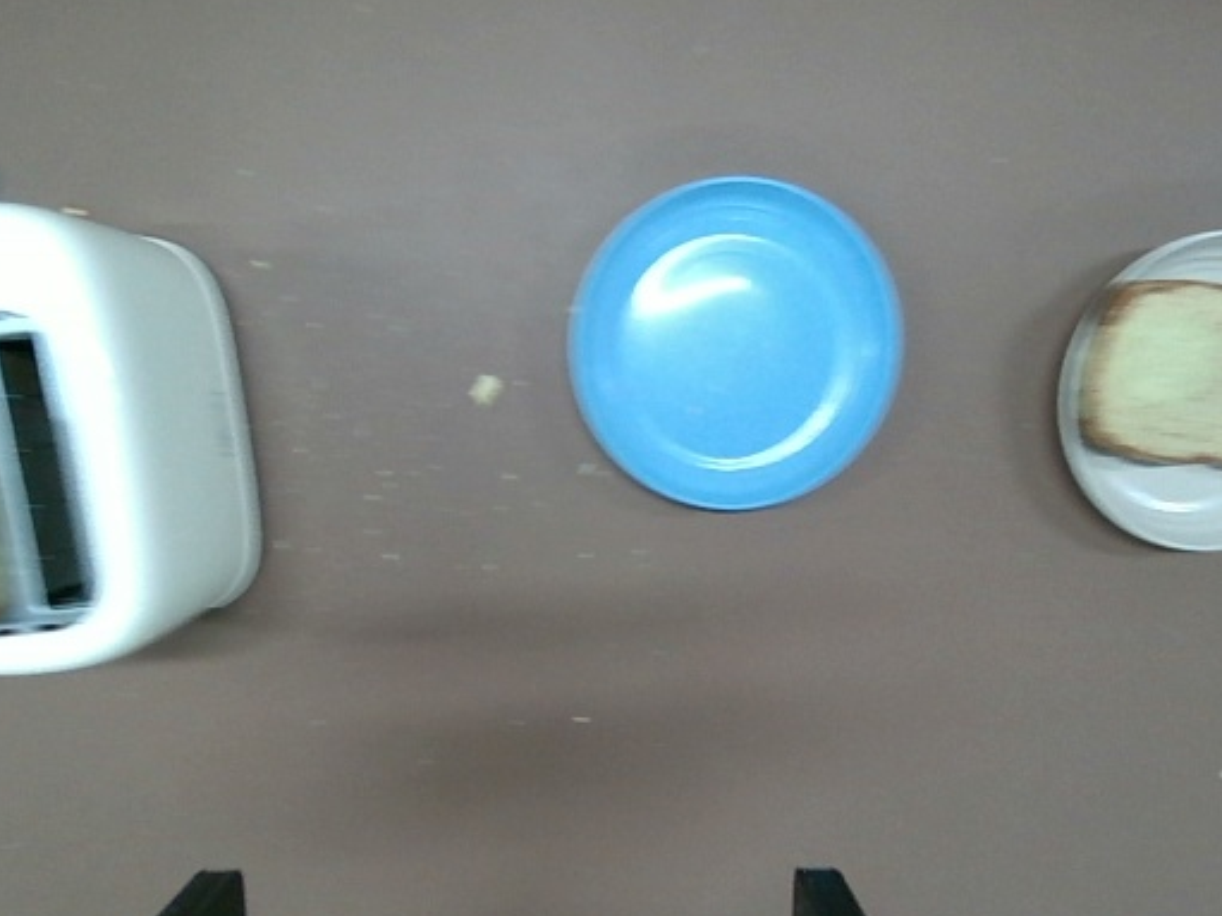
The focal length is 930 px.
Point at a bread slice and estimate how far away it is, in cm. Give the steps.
Position in the image: (1192, 362)
Edge pixels: (1186, 463), (1205, 282)
Size in pixels = sqrt((1205 - 1186)**2 + (463 - 282)**2) = 182 px
True size ~ 11.0 cm
Distance from the camera = focal length * true size / size in pixels = 930 * 11.0 / 182 = 56.2 cm
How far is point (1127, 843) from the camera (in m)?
0.647
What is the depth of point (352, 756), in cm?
62.5
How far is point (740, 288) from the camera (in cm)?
57.2
